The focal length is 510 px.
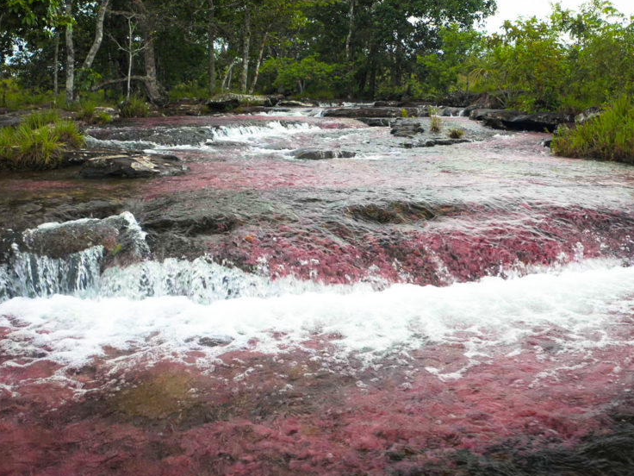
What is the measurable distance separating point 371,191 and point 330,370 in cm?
338

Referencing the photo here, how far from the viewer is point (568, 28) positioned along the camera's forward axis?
18280 millimetres

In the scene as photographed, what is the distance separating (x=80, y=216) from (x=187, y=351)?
249 cm

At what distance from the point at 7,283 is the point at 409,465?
3.42 m

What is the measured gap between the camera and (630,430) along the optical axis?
2.24m

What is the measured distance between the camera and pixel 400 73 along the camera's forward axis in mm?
35833

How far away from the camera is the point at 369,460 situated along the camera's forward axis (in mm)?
2084

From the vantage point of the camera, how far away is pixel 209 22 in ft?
70.6

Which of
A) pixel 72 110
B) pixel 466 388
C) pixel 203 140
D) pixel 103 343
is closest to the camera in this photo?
pixel 466 388

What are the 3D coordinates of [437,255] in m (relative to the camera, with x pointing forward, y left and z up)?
(4.44, -1.05, -0.16)

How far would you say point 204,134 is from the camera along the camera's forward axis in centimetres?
1216

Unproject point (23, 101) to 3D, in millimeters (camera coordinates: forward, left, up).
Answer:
(16738, 9735, 4530)

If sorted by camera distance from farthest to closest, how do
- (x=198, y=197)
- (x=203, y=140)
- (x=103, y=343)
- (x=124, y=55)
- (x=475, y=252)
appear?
(x=124, y=55) > (x=203, y=140) > (x=198, y=197) > (x=475, y=252) > (x=103, y=343)

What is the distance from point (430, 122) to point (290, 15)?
12.7m

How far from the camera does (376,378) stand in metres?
2.75

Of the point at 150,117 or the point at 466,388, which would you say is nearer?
the point at 466,388

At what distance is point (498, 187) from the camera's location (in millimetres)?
6376

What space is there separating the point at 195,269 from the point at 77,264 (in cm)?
97

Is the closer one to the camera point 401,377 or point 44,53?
point 401,377

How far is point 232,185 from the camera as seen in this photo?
6.27m

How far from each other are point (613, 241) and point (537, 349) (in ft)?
8.34

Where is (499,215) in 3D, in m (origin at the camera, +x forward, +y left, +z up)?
(5.24, -1.89, 0.24)

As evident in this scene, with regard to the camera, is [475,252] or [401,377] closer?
[401,377]
